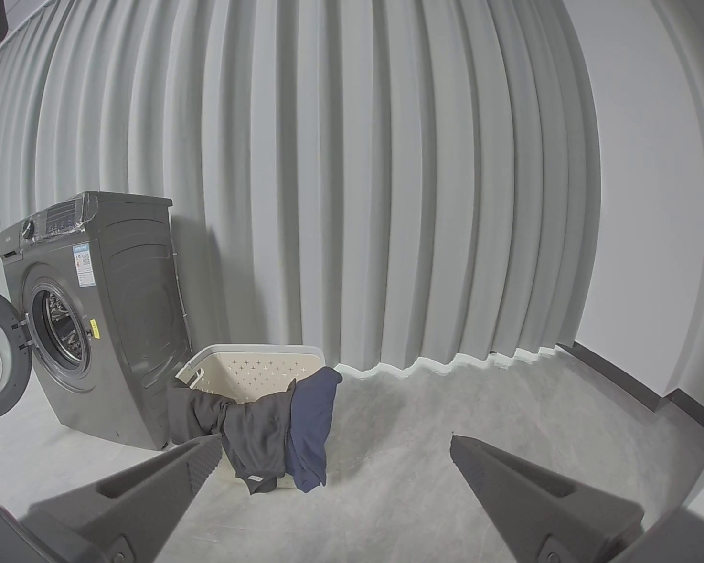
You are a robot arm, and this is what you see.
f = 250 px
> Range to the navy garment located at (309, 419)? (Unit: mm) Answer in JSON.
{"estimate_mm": 440}
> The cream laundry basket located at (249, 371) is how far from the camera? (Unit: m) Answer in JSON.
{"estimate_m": 0.708}
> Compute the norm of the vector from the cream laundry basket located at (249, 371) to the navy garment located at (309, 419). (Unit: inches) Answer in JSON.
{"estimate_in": 14.2}
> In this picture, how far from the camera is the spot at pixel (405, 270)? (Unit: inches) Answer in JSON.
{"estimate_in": 43.1}
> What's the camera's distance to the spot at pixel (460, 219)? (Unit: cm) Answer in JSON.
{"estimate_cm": 107.0}
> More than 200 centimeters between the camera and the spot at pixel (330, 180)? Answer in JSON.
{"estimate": false}
